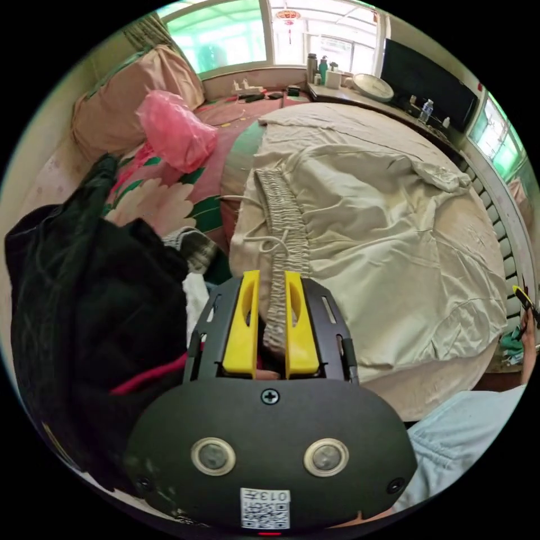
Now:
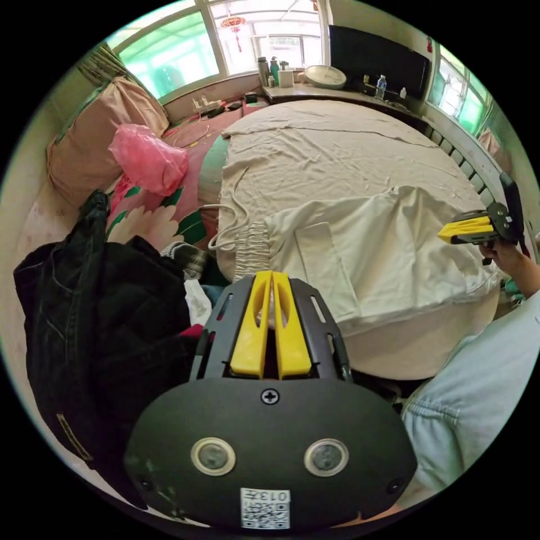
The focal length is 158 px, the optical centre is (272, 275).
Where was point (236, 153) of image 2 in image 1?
[270, 143]
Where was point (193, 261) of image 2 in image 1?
[201, 252]
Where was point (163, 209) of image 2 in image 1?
[180, 186]
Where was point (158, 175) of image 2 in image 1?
[182, 150]
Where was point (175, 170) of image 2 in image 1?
[201, 148]
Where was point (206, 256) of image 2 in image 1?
[216, 249]
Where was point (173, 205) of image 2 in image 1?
[191, 183]
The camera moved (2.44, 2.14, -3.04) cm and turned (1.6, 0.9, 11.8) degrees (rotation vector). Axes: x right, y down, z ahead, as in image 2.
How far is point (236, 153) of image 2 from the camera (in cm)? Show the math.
In image 1: (270, 143)
Lens distortion: too large to triangulate
Depth ≈ 40.7 cm
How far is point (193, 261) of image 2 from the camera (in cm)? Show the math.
In image 1: (201, 252)
Lens distortion: too large to triangulate
Depth ≈ 37.4 cm
